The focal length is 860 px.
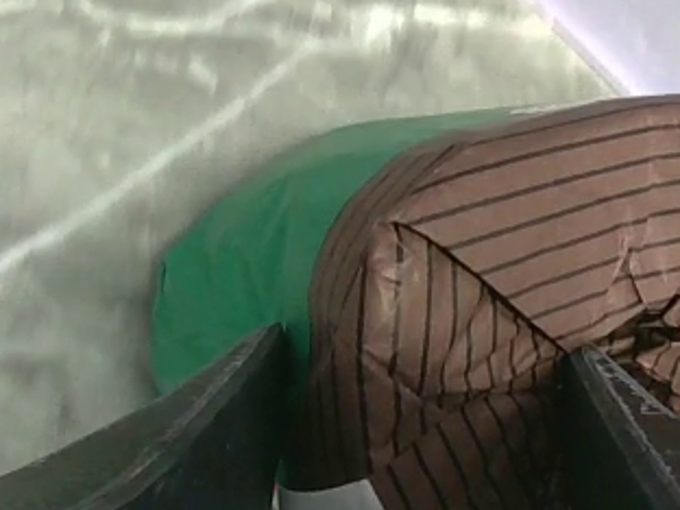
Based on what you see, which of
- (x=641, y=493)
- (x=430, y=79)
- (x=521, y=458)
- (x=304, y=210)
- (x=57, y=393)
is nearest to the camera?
(x=641, y=493)

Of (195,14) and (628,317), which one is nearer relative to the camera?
(628,317)

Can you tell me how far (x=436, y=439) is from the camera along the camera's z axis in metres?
0.120

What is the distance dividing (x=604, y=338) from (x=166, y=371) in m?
0.111

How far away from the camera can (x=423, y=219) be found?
12.0 cm

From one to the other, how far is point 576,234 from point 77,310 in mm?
132

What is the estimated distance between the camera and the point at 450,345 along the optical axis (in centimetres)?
12.0

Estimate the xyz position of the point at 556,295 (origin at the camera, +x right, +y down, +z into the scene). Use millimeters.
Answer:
(33, 6, 126)

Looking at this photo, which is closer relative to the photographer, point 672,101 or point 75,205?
point 672,101

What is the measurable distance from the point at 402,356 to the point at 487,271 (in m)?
0.018

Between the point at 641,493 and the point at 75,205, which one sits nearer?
the point at 641,493

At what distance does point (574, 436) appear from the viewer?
11.8 centimetres

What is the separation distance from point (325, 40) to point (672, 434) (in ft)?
0.575

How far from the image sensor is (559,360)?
0.127 meters

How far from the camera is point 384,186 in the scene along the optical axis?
0.415 feet

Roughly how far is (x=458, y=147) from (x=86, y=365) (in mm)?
126

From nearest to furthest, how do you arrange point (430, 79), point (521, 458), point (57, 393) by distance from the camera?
point (521, 458), point (57, 393), point (430, 79)

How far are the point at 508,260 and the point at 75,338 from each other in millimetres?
128

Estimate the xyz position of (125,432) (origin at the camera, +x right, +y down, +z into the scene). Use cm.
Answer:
(-2.4, 2.0, 10.2)

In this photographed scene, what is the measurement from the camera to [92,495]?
8.2 cm

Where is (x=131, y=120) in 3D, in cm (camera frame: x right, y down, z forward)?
(-5.1, -3.3, 22.0)

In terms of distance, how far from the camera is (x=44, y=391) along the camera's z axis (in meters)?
0.212

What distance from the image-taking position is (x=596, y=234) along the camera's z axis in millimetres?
129
